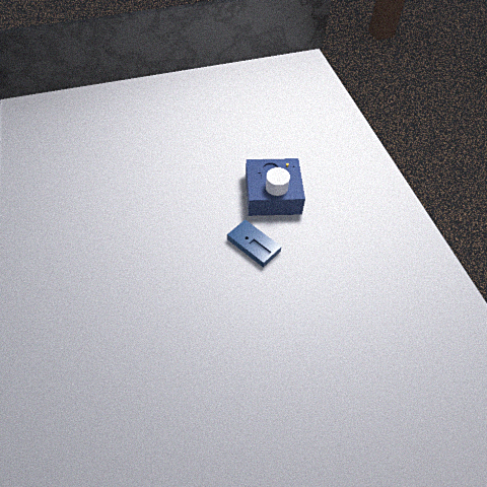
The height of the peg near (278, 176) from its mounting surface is 4 cm.
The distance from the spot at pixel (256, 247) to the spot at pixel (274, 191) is 14 cm.
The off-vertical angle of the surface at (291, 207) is 0 deg.
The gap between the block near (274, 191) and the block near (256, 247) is 3 cm.
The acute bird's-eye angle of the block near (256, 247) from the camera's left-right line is 43 deg.
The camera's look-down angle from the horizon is 54 deg.
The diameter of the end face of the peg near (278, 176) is 5 cm.
